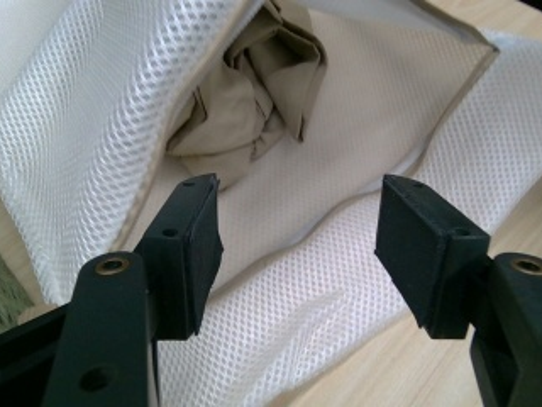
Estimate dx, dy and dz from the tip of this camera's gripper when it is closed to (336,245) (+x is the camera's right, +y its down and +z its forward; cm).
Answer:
(3.1, 2.5, 12.6)

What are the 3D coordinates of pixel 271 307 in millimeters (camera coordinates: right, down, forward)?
(0, 62, 219)

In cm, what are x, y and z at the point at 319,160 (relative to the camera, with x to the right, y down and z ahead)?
(3.6, -3.2, 27.5)

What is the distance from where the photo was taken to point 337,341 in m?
0.20

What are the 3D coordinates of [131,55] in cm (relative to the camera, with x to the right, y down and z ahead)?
(-5.8, -6.2, 15.3)

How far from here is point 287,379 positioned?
19.7cm

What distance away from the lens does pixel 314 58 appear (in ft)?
0.86

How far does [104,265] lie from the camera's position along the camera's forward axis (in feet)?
0.23

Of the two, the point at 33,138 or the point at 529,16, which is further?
the point at 529,16

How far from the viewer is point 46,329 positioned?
0.06 m

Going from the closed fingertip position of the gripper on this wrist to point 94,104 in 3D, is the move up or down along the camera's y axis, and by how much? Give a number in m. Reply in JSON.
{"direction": "up", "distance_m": 0.048}

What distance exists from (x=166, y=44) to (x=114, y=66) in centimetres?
3.6

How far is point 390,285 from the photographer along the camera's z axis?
0.726 feet

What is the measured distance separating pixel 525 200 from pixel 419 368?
15.3 centimetres

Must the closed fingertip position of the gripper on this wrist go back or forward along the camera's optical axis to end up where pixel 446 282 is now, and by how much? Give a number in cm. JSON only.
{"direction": "back", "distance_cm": 3.2}

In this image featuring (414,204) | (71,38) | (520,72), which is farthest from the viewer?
(520,72)

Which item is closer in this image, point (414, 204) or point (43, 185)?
point (414, 204)

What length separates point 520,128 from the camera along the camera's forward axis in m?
0.23

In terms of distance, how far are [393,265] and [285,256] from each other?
0.14 meters

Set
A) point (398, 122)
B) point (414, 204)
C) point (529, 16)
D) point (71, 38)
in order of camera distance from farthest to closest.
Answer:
1. point (529, 16)
2. point (398, 122)
3. point (71, 38)
4. point (414, 204)

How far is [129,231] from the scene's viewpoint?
16.2 centimetres

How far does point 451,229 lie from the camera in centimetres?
7.8

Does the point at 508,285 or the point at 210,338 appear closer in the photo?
the point at 508,285

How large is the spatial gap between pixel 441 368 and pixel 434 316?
15.7cm

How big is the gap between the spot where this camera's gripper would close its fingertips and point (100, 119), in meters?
0.11

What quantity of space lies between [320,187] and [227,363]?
13.1 cm

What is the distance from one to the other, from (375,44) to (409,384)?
0.28 m
